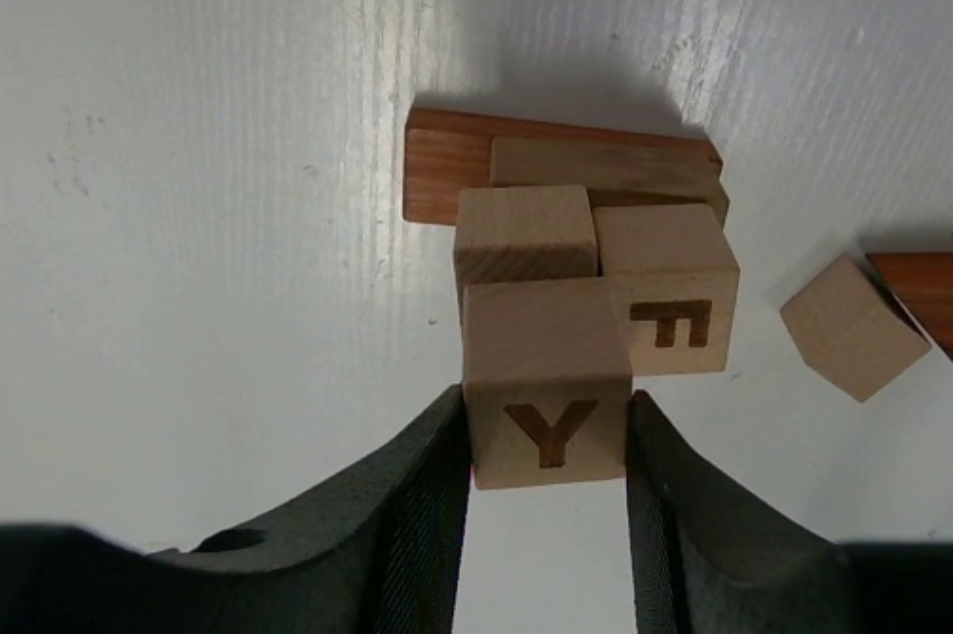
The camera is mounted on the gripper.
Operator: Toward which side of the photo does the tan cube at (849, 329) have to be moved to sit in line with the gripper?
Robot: left
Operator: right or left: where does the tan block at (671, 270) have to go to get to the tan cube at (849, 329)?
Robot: right
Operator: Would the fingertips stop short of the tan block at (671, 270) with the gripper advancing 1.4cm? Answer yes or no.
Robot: yes
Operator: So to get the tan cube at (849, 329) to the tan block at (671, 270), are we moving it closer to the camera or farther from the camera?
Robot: closer
